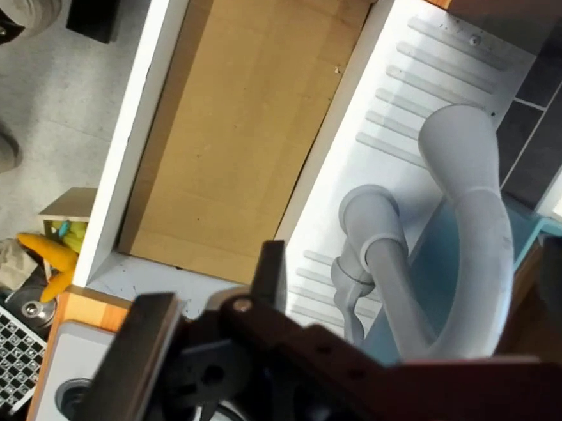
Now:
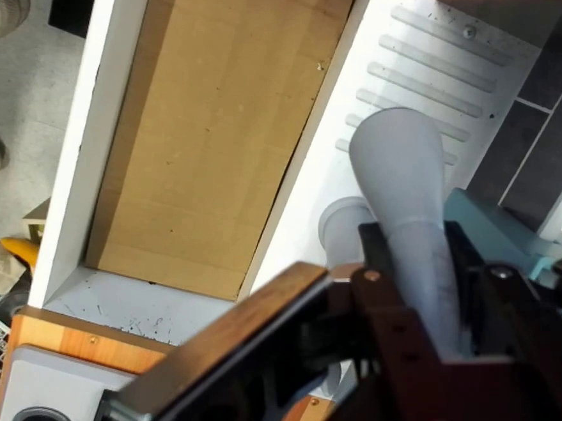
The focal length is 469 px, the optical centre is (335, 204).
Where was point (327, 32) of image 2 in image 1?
[343, 39]
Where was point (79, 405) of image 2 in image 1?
hidden
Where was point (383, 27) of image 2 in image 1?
[401, 35]
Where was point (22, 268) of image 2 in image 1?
[34, 264]
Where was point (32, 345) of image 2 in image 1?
[76, 320]
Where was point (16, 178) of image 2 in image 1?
[29, 176]
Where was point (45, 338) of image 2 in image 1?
[88, 314]
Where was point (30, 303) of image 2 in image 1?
[74, 282]
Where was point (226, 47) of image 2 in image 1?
[253, 52]
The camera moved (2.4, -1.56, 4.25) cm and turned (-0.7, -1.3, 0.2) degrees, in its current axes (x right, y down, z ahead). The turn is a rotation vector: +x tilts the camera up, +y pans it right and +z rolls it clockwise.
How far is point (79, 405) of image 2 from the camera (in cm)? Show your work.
In image 1: hidden, so can't triangulate
Estimated depth ≈ 38.0 cm
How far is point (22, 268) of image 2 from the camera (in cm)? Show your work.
In image 1: (34, 264)
Lens distortion: small
Corrected for the turn = (34, 264) rotated by (0.7, 1.3, -0.2) degrees = (49, 258)
Shift in x = 49 - 22 = 27 px
Pixels from centre = 49 - 335 = -286 px
Depth = (focal length × move right - pixels from centre × move ahead) / shift = (469 × 2.4 - (-286) × 4.25) / 27 = (1125.6 - (-1215.5)) / 27 = 2341.1 / 27 = 86.7 cm
